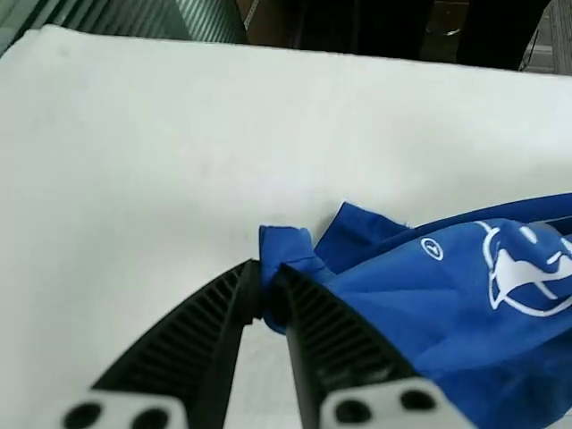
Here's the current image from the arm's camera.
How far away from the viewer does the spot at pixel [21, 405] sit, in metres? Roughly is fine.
0.32 metres
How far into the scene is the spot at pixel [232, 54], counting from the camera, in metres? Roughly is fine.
0.47 metres
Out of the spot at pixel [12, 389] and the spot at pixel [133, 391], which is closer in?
the spot at pixel [133, 391]
